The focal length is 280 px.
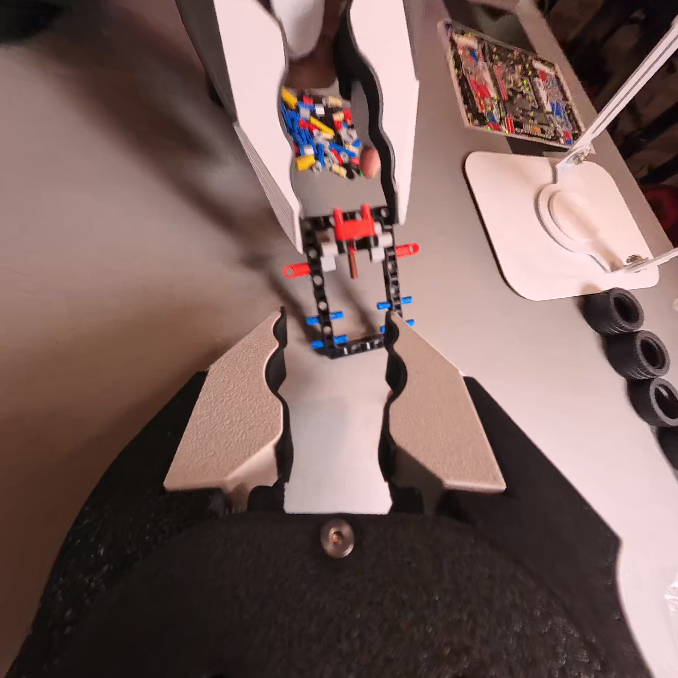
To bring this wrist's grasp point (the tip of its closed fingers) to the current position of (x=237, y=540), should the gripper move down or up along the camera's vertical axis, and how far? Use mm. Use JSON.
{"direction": "down", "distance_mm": 49}

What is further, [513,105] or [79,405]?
[513,105]

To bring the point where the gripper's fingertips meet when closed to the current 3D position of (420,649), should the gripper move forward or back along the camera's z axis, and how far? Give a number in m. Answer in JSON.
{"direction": "back", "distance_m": 0.114}

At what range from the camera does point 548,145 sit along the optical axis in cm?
34.3

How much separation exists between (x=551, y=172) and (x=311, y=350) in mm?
349

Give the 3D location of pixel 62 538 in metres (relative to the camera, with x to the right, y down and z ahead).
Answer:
(-0.132, 0.095, 0.136)

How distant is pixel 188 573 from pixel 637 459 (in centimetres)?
34.8

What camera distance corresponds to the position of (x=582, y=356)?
260mm

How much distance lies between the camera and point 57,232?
17.3 centimetres

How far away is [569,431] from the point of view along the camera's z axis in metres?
0.233

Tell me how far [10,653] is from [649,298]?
54.7 cm

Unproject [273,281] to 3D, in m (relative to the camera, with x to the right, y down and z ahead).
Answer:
(-0.046, -0.041, 0.202)

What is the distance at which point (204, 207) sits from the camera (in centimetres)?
20.3

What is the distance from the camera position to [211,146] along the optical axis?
218 millimetres

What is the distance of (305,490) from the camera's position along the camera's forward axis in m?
0.170

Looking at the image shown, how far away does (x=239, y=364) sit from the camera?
0.314ft

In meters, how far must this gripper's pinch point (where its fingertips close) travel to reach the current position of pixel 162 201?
0.152

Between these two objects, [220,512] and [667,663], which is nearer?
[220,512]

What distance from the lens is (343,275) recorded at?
21.8 cm

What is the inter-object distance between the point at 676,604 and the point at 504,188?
37.0 centimetres

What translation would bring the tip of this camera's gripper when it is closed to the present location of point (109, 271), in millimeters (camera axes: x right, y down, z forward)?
(-141, -27, 22)

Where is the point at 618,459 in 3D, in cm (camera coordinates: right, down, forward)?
(23.3, 10.1, 23.7)

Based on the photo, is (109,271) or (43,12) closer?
(109,271)

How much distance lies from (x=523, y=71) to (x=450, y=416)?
0.522m

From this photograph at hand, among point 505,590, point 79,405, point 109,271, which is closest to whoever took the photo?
point 505,590

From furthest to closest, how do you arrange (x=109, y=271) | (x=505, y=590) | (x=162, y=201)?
(x=162, y=201)
(x=109, y=271)
(x=505, y=590)

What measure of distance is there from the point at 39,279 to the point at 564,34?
3368 mm
